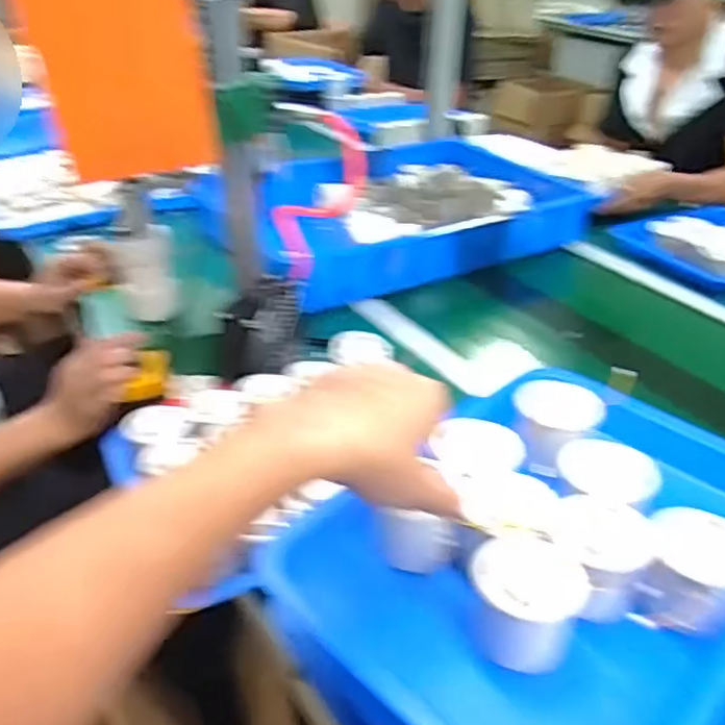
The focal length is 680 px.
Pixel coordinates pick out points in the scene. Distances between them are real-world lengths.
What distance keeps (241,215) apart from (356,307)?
0.213m

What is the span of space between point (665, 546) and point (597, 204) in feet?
3.029

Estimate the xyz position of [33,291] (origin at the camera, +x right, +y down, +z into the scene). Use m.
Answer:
(-0.458, -0.099, 0.990)

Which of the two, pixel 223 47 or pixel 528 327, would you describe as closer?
pixel 223 47

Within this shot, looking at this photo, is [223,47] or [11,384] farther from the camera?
[11,384]

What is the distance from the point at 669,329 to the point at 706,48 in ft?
2.413

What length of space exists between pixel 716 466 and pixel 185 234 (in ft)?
2.096

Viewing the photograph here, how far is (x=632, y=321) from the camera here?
1.161 meters

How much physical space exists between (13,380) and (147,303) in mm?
634

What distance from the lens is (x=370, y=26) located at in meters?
2.616

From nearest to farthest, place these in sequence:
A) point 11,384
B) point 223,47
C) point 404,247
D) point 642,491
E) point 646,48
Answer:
point 642,491
point 223,47
point 404,247
point 11,384
point 646,48

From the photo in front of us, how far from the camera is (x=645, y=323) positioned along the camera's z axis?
3.753 ft

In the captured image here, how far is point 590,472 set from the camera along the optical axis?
443 mm

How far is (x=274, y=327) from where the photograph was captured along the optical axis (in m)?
0.796

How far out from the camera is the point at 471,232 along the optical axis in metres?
1.073

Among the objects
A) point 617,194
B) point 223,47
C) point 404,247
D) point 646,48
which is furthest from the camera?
point 646,48

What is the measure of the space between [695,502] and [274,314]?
0.485 meters

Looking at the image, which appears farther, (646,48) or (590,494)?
(646,48)

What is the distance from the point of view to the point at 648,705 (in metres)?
0.350

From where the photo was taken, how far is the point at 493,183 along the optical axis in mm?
1293

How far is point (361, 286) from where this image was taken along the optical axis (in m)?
0.998

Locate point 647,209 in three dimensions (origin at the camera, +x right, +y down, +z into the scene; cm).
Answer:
(51.9, -27.8, 121.6)

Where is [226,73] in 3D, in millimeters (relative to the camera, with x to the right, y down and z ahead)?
(-148, -318, 775)
